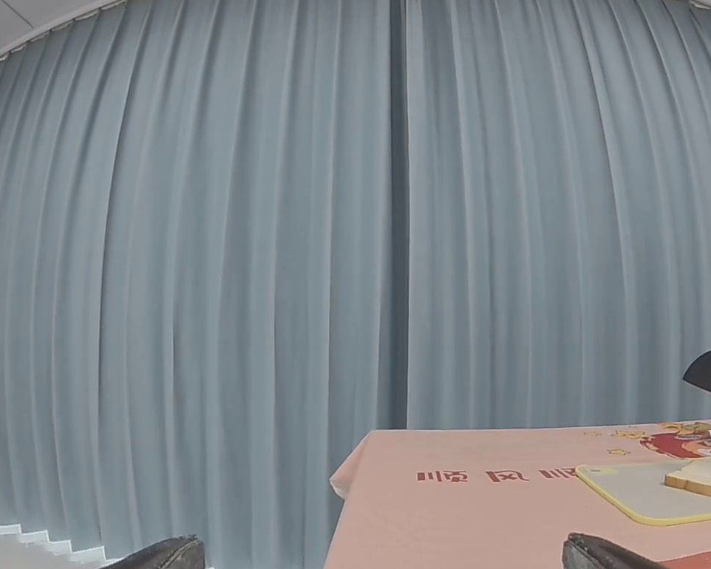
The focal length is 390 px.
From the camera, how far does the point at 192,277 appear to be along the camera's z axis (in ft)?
4.647

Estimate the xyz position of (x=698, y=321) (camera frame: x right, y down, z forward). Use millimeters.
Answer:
(1336, 91, 1186)

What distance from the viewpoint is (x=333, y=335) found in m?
1.291

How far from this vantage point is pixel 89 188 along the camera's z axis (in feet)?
5.008

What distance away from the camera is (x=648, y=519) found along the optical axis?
0.253 meters

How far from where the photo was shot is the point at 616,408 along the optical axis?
1158 millimetres

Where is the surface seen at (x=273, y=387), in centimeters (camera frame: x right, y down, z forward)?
(-28.6, 35.3, 129.1)

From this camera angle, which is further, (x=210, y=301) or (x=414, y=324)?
(x=210, y=301)

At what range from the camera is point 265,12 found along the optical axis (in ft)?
5.266

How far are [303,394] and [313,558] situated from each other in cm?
61.5

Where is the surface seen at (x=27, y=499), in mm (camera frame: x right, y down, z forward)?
(-1587, 943, 1306)

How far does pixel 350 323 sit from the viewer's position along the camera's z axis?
1291 millimetres

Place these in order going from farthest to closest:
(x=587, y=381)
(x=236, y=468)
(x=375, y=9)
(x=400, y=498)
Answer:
(x=375, y=9)
(x=236, y=468)
(x=587, y=381)
(x=400, y=498)

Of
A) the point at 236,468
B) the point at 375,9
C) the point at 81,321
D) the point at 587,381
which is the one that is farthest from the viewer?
the point at 375,9

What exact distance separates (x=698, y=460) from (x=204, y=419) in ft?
4.676

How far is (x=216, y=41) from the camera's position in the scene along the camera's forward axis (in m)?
1.609

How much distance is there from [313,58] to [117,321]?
52.07 inches

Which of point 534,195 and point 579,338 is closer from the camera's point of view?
point 579,338

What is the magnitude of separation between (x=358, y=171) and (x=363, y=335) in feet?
1.924

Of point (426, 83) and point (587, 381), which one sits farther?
point (426, 83)

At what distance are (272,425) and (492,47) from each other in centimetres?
173.0

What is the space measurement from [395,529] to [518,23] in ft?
6.428

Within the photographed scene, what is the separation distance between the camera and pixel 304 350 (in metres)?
1.312
